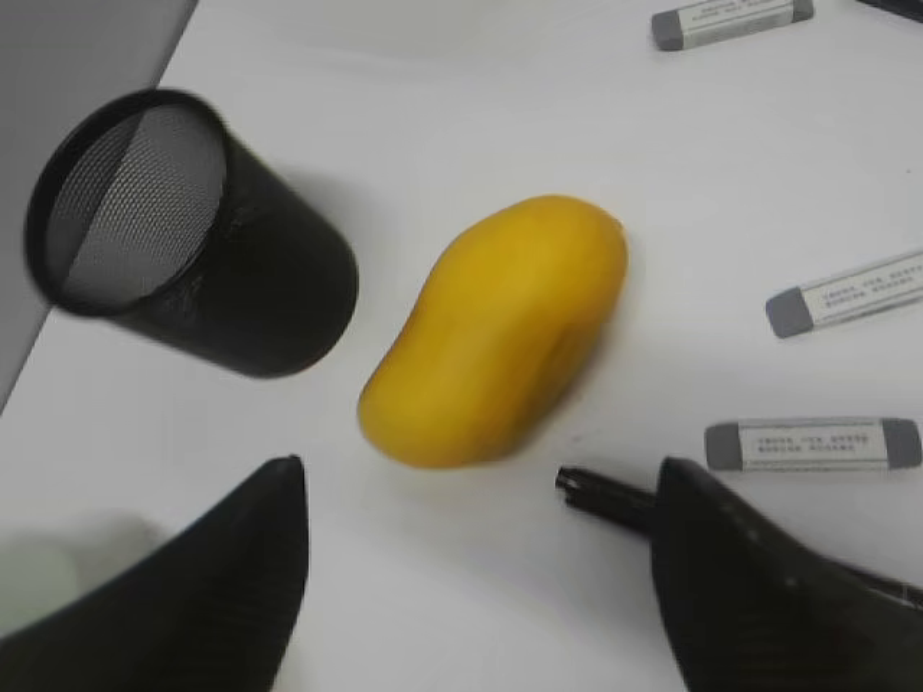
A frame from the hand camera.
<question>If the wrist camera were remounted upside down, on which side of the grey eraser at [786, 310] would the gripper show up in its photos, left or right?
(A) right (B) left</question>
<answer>(A) right</answer>
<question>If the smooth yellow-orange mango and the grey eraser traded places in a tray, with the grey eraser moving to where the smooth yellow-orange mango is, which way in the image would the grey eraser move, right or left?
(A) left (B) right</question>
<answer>(A) left</answer>
